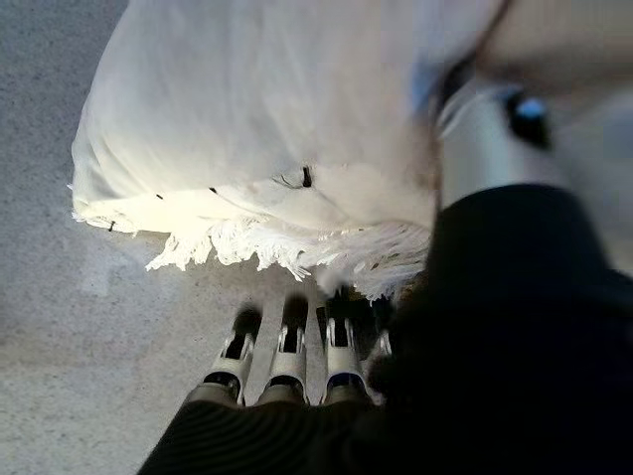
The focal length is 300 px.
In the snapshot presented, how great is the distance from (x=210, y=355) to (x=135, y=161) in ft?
0.760

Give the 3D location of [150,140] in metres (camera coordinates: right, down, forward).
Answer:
(-0.096, -0.056, 0.177)

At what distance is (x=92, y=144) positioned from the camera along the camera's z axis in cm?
22.4

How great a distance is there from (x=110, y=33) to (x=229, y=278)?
0.282m

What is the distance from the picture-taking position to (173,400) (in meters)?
0.322

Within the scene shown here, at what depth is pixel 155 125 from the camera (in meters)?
0.167

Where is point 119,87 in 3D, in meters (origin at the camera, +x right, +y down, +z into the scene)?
(-0.115, -0.087, 0.180)

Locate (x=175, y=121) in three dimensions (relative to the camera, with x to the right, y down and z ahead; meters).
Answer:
(-0.071, -0.058, 0.155)

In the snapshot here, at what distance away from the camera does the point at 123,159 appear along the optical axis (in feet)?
0.679

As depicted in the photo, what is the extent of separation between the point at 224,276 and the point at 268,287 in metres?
0.057

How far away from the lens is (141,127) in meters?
0.177

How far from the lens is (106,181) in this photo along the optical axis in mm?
235

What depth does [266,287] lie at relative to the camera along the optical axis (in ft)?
1.238

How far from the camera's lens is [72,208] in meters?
0.288

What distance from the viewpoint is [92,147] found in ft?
0.739
